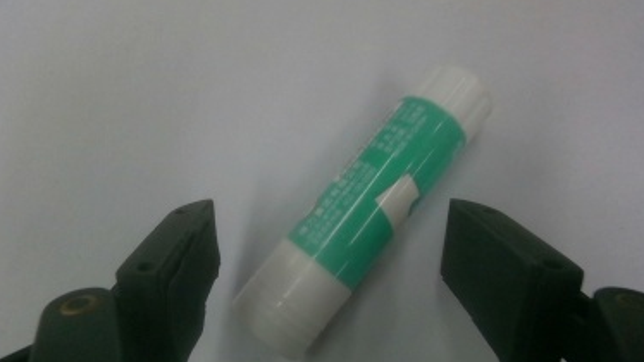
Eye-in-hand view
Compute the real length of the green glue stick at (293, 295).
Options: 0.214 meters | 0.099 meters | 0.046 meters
0.099 meters
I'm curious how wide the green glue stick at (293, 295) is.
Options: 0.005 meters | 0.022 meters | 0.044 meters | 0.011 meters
0.022 meters
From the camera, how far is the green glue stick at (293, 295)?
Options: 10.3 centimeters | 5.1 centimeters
10.3 centimeters
